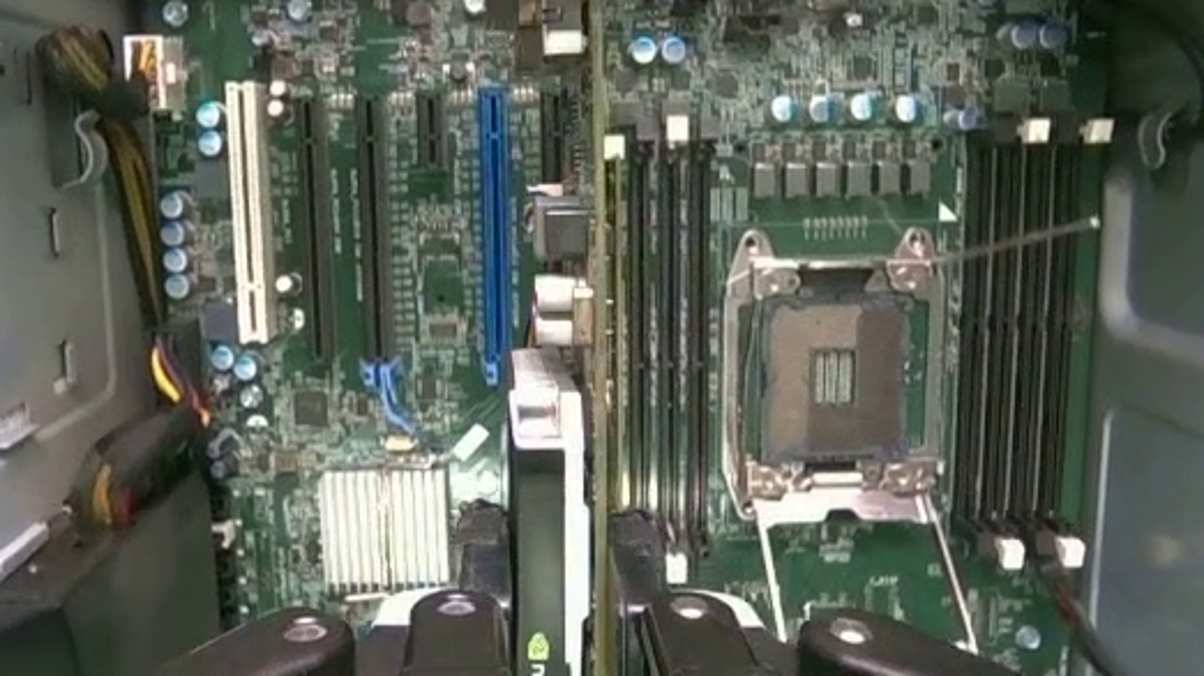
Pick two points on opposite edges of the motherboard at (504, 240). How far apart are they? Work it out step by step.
Real size ≈ 31.9 cm
Opposite edges: (161, 216), (1093, 282)
Size in the image = √((1093 - 161)² + (282 - 216)²) = 934 px
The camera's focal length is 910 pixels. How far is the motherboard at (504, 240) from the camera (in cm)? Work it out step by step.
Depth = focal length · real size / size in the image = 910 · 31.9 / 934 = 31.1 cm
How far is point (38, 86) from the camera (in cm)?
24.9
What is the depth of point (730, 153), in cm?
30.7
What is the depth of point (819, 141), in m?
0.30
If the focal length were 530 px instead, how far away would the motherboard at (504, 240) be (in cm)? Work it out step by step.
Depth = focal length · real size / size in the image = 530 · 31.9 / 934 = 18.1 cm
